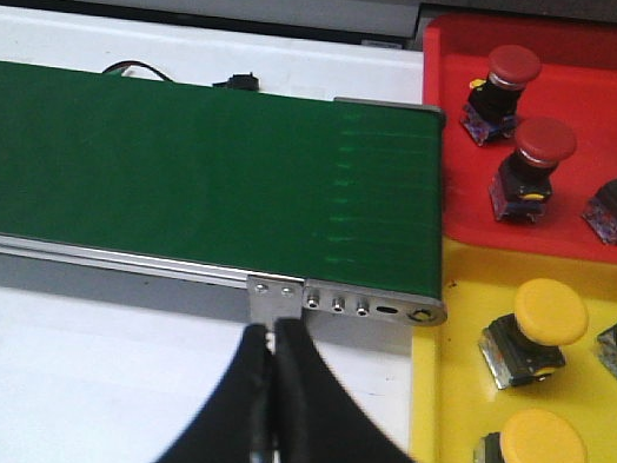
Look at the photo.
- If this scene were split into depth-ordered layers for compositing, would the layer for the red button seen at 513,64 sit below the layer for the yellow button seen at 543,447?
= yes
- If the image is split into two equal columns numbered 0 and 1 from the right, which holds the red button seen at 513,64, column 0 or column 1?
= column 0
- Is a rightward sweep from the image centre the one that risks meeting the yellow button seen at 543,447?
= yes
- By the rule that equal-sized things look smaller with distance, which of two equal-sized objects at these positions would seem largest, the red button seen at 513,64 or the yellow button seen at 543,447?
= the yellow button
